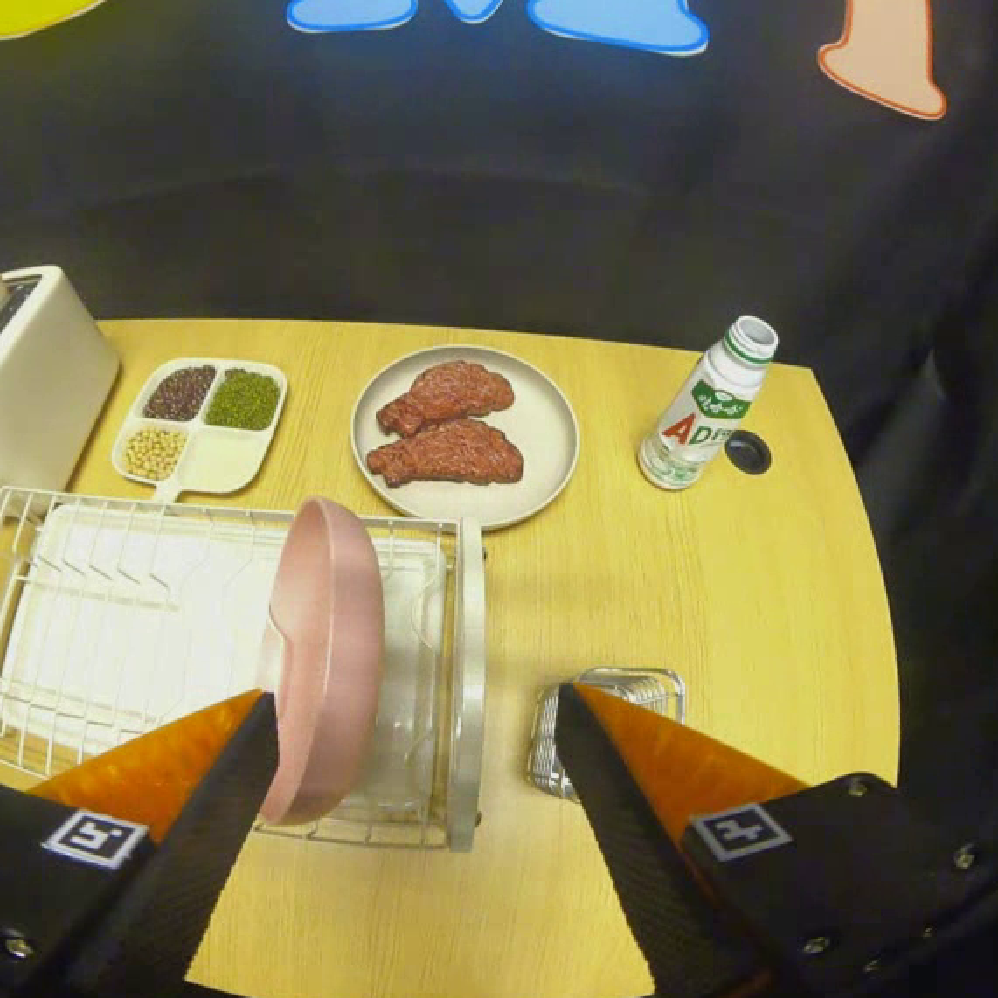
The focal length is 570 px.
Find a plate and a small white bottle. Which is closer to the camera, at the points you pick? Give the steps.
Plate: at (533, 423), depth ≈ 52.2 cm
Small white bottle: at (705, 415), depth ≈ 39.2 cm
Depths: 39.2 < 52.2
Answer: small white bottle
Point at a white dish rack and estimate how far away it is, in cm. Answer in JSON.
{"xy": [105, 637], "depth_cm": 39.2}
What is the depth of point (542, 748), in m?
0.34
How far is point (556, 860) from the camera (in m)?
0.30
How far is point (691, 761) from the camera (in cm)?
9.5
